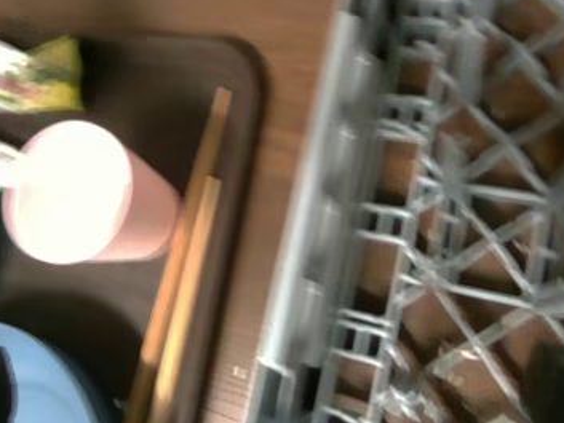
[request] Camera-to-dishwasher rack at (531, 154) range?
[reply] About 28.6 centimetres.
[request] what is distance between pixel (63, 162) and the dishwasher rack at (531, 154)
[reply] About 25.9 centimetres.
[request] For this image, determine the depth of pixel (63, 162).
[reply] About 28.6 centimetres.
